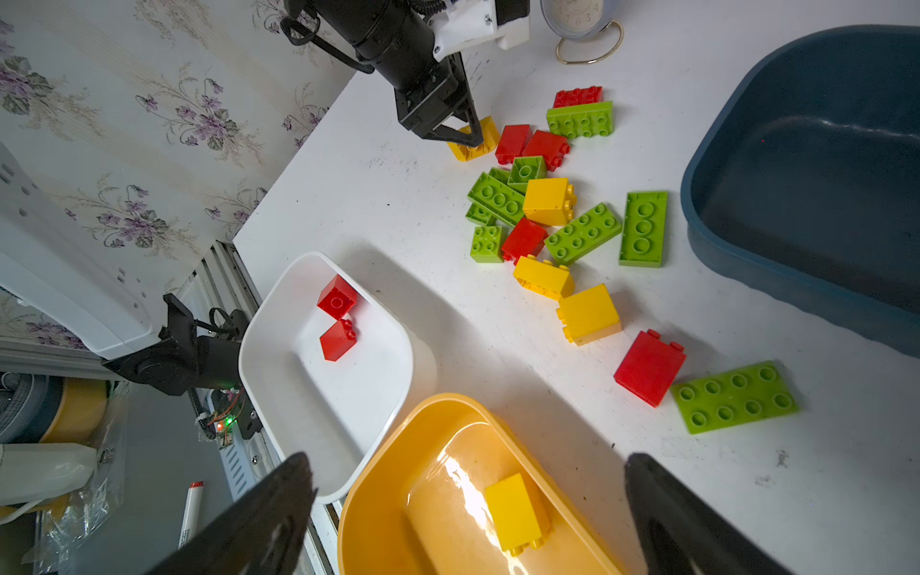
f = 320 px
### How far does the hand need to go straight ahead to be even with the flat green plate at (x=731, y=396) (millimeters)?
I'd say 99 millimeters.

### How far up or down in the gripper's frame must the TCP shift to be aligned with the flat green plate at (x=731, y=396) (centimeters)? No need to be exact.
The gripper should go 7 centimeters down.

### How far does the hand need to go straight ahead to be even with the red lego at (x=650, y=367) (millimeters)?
I'd say 113 millimeters.

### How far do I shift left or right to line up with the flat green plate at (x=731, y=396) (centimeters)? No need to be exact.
Roughly 18 centimeters to the right.

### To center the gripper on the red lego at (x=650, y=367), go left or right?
That's right.

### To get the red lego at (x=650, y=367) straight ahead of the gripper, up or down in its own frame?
You'd move down.

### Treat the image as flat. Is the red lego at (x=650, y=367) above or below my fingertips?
In the image, the red lego at (x=650, y=367) is above the fingertips.

